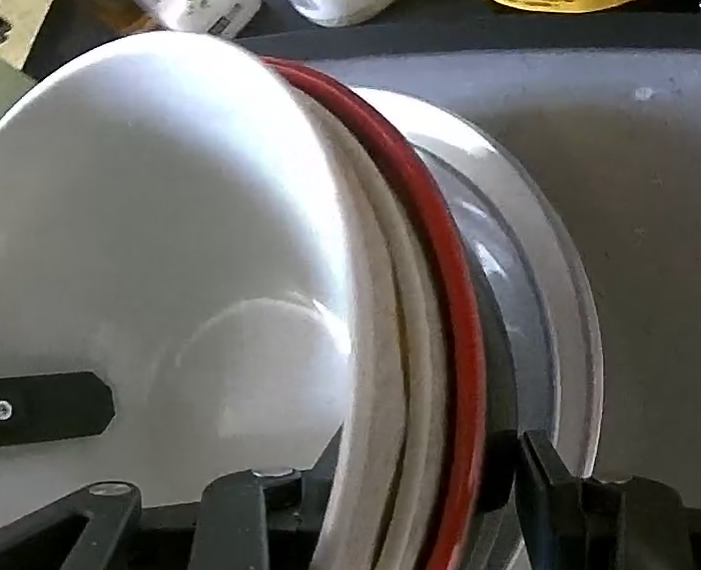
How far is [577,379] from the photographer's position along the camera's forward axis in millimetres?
182

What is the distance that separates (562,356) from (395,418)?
9.6cm

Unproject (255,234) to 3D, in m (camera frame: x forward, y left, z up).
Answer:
(0.177, 0.023, 0.012)

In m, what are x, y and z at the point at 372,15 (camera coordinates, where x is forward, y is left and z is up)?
(0.292, -0.007, 0.110)

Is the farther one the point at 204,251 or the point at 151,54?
the point at 204,251

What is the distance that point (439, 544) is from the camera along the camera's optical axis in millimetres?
104

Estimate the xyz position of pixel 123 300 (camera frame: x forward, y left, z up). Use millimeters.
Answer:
(189, 59, -4)

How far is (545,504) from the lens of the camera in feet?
0.329

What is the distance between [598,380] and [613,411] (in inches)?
1.54

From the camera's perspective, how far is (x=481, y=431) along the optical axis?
108 mm

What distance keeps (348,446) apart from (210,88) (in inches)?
2.91

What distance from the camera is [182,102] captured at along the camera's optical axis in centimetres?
14.4

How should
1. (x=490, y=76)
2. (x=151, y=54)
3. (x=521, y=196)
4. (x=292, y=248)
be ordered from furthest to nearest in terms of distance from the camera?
(x=490, y=76) > (x=521, y=196) > (x=292, y=248) > (x=151, y=54)

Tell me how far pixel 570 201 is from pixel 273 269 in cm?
11.1

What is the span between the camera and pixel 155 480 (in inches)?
7.57

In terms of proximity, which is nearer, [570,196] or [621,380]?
[621,380]

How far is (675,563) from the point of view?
69 millimetres

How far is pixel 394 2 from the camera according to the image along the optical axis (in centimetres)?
29.1

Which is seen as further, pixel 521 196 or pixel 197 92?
pixel 521 196

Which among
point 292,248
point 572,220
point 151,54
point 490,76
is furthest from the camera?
point 490,76

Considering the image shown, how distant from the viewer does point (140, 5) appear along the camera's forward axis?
1.006 ft

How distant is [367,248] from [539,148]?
168mm

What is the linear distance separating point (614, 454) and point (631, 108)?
0.118 m
